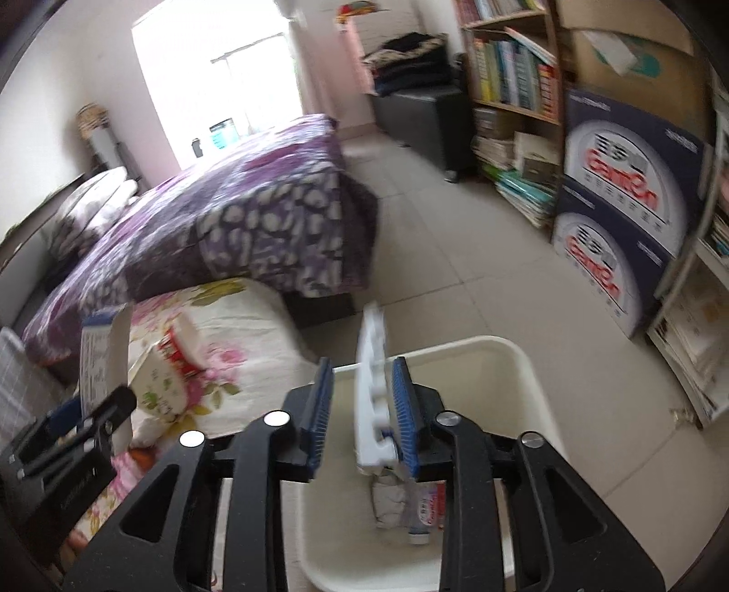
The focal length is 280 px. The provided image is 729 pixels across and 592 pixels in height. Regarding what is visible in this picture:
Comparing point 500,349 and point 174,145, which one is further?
point 174,145

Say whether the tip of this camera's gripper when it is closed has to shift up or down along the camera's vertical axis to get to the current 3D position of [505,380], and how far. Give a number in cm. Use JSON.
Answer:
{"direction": "down", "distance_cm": 5.0}

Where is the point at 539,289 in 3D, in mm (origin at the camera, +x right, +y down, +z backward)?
(435, -19, -605)

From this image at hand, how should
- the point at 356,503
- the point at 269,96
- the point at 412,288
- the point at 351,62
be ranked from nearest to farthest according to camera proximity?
1. the point at 356,503
2. the point at 412,288
3. the point at 351,62
4. the point at 269,96

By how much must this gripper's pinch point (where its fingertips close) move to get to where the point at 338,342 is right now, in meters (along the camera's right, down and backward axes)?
(-0.061, 0.068, -0.514)

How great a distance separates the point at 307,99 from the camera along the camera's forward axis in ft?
5.925

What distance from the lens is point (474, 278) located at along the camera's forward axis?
2.248ft

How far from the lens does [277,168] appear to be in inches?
21.78

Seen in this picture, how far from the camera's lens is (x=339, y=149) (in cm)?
77.8

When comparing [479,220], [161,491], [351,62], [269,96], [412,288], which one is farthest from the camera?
[269,96]

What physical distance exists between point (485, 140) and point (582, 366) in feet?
2.736

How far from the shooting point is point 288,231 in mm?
464

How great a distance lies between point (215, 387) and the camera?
0.960ft

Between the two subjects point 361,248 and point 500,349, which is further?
point 361,248

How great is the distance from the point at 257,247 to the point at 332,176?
0.630ft

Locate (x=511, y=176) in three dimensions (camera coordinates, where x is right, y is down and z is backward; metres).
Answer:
(0.464, -0.381, -0.743)

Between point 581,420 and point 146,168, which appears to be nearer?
point 581,420

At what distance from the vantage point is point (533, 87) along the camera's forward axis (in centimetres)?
50.5

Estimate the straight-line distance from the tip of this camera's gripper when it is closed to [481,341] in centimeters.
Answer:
17.1

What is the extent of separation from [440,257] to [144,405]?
0.754 meters

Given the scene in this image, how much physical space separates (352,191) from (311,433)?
0.499 metres

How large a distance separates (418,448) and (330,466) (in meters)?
0.236

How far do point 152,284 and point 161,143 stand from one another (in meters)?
2.360

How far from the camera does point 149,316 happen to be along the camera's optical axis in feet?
1.441

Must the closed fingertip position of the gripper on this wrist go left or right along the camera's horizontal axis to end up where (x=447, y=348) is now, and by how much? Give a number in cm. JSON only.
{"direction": "right", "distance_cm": 7.9}

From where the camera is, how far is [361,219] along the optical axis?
531 millimetres

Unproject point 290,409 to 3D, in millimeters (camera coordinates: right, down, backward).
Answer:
(-25, 37, -86)
